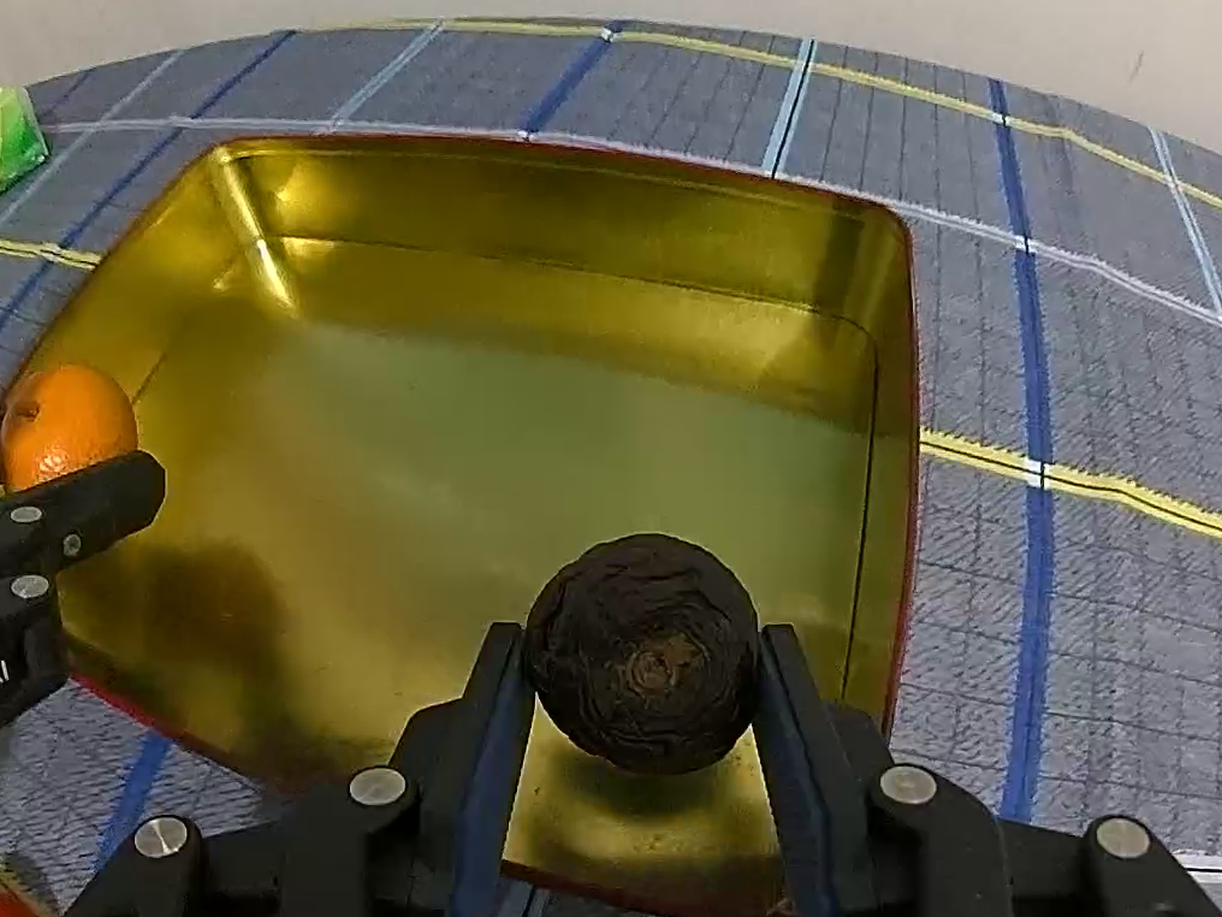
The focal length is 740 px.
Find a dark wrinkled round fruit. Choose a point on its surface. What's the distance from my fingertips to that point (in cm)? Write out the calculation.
Where the fingertips would meet: at (646, 660), depth ≈ 12.9 cm
Dark wrinkled round fruit: at (641, 637), depth ≈ 11.1 cm
Forward = object depth - fingertip depth = 11.1 - 12.9 = -1.8 cm
Right of the fingertips ≈ -0.1 cm
Down from the fingertips ≈ -0.9 cm
Total distance = sqrt(forward^2 + right^2 + down^2) = sqrt((-1.8)^2 + (-0.1)^2 + (-0.9)^2) = 2.0 cm
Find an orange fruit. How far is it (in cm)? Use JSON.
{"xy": [66, 419], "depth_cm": 13.3}
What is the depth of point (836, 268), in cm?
20.2
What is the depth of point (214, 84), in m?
0.35
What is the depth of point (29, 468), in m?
0.13
